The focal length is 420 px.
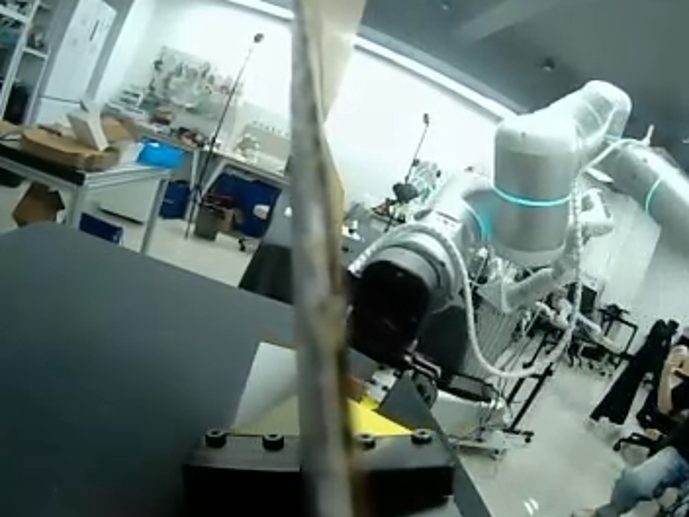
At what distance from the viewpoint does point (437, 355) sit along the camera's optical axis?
129.0 centimetres

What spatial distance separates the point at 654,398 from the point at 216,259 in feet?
11.66

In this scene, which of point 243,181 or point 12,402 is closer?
point 12,402

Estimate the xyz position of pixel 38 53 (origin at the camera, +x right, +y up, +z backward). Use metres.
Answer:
(-2.445, 1.660, -2.322)

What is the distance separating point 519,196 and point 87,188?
4.027ft

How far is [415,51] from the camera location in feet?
13.46

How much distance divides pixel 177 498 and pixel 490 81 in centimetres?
508.6

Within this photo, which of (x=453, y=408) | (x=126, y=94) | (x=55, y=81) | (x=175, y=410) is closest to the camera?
(x=175, y=410)

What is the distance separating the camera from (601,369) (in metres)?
4.43

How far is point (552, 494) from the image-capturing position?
164.6cm

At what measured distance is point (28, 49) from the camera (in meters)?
2.19

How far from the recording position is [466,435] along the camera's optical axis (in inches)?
68.31

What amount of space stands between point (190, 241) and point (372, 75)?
2.83 metres

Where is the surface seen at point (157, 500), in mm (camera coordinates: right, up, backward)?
(-131, -176, -236)

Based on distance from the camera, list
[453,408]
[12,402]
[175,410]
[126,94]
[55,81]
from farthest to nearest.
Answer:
[126,94]
[55,81]
[453,408]
[175,410]
[12,402]

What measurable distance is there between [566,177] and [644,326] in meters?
5.32

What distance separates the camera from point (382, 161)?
4700mm

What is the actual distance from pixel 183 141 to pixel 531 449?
4.11m

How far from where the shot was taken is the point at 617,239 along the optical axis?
4.41 m

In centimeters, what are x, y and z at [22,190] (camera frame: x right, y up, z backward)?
(-259.6, 54.2, -254.9)

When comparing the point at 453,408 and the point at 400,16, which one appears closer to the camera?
the point at 453,408

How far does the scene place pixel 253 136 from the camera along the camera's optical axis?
14.365 feet

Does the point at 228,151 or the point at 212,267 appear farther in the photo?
the point at 228,151
